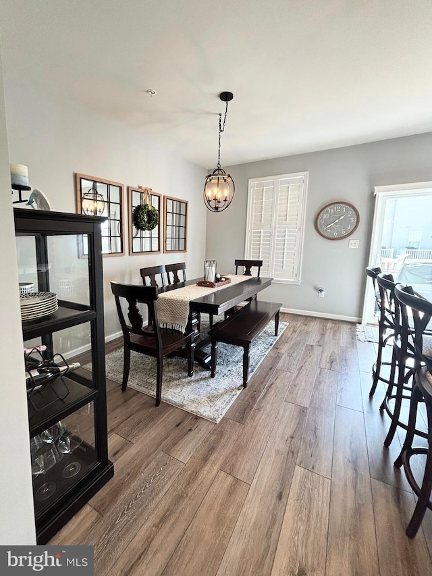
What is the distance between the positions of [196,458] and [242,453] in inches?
11.4

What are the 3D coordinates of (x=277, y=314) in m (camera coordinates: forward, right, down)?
(3.50, 0.87, 0.37)

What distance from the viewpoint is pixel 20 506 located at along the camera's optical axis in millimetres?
875

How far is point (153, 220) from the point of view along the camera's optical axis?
368 centimetres

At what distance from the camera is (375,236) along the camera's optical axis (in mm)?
3883

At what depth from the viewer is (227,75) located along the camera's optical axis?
2.22 m

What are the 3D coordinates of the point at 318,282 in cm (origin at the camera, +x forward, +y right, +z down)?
(443, 182, -10)

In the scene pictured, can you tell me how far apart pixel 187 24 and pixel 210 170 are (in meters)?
3.52

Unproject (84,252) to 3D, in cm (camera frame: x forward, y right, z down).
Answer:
(122, -64, -17)

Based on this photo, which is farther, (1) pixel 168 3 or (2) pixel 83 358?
(1) pixel 168 3

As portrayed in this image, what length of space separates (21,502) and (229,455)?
1066 mm

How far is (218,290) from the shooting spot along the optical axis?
9.16ft

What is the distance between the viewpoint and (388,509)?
125 cm

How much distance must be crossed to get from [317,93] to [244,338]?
8.30 ft

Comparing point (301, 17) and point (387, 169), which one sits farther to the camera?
point (387, 169)

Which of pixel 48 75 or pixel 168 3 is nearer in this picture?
pixel 168 3

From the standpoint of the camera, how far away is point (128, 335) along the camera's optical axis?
7.06ft

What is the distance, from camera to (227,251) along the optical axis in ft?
17.1

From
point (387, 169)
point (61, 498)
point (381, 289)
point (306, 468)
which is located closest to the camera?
point (61, 498)

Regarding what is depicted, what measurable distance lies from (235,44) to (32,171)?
6.95 feet

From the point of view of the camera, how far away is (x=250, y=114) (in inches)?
115

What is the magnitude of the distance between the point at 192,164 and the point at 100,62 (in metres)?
2.72

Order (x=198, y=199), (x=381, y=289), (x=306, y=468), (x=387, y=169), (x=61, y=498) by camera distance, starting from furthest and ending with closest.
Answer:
1. (x=198, y=199)
2. (x=387, y=169)
3. (x=381, y=289)
4. (x=306, y=468)
5. (x=61, y=498)
